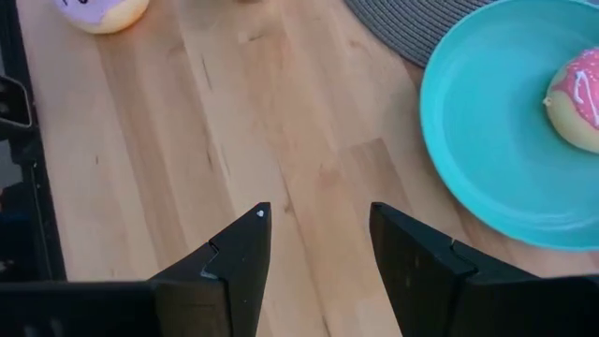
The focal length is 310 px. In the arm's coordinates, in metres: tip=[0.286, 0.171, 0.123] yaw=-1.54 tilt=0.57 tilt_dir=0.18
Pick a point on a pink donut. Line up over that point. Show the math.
Pink donut: pixel (579, 94)
Going straight down, the gripper lands at: (327, 225)
Gap right in the image ≈ 0.183 m
Gap up in the image ≈ 0.093 m
Image right, in the arm's axes = (cos(yaw), sin(yaw)) = (cos(-1.54), sin(-1.54)) = (0.031, -1.000)
Image up, in the arm's axes = (-sin(yaw), cos(yaw)) = (1.000, 0.031)
Move = gap right · image right + gap up · image up = 0.183 · (0.031, -1.000) + 0.093 · (1.000, 0.031) = (0.099, -0.180) m
New position = tip + move = (0.286, 0.171) + (0.099, -0.180) = (0.385, -0.009) m
Length of the move = √(0.099² + (-0.180)²) = 0.205 m
Lined up to begin with (within 0.02 m)? 0.205 ≥ 0.02, so no
